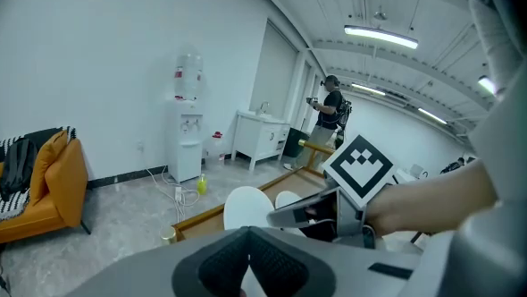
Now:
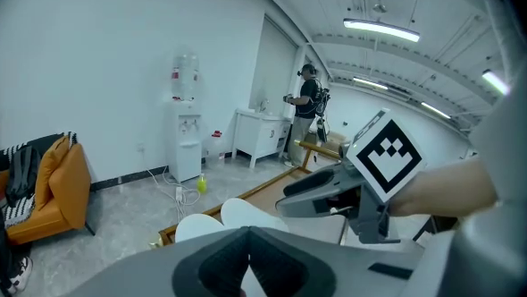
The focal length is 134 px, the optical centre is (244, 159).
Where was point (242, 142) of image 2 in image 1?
[242, 144]
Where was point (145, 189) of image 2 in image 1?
[143, 188]
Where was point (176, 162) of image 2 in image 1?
[176, 162]
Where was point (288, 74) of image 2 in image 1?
[288, 78]
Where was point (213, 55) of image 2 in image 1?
[217, 57]
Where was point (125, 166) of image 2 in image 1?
[123, 165]
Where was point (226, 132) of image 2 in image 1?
[226, 134]
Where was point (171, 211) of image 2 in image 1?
[169, 211]
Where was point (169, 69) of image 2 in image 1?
[172, 68]
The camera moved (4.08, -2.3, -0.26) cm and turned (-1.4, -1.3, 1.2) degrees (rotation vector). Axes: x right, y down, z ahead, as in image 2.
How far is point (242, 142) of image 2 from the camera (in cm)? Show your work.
Match in image 1: (242, 144)
Lens distortion: small
Corrected for the turn = (242, 144) rotated by (1.4, 1.3, -1.2) degrees = (245, 141)
Disparity in x = 245 − 242 = 3 px, too small to triangulate
Depth by eye ≈ 204.2 cm
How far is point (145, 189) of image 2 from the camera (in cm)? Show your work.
Match in image 1: (143, 188)
Lens distortion: too large to triangulate
Depth by eye ≈ 119.6 cm
